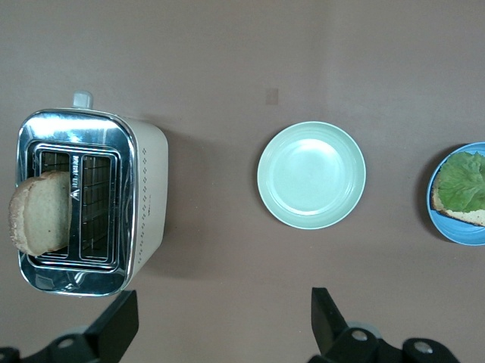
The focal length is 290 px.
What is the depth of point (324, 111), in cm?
54.3
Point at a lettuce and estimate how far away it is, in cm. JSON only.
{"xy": [462, 173], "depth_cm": 53.0}
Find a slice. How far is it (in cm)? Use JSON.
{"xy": [39, 208], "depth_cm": 35.3}
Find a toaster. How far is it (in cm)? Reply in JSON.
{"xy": [114, 155], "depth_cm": 36.8}
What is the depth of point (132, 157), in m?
0.371
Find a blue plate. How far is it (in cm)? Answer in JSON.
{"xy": [464, 234], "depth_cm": 56.2}
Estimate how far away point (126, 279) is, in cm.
39.5
